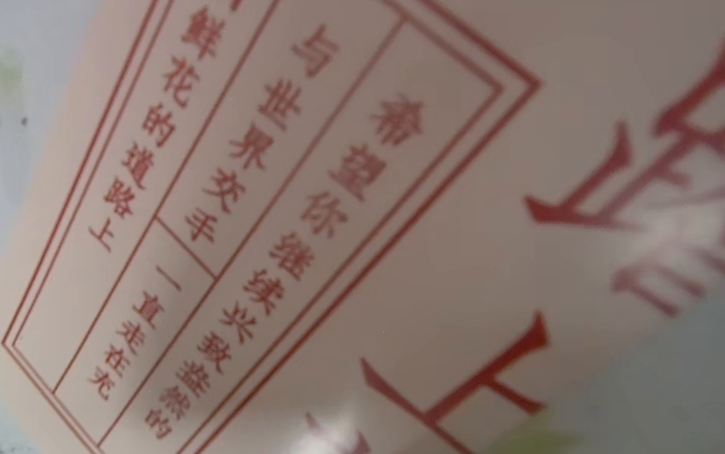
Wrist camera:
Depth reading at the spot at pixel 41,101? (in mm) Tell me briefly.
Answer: 91 millimetres.
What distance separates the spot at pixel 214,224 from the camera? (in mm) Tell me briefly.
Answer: Estimated at 89 millimetres.
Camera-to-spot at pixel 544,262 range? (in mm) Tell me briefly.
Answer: 79 millimetres.
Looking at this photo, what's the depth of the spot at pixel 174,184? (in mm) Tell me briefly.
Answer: The spot at pixel 174,184 sits about 89 millimetres away.
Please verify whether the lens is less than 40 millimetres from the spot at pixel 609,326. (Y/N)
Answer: N
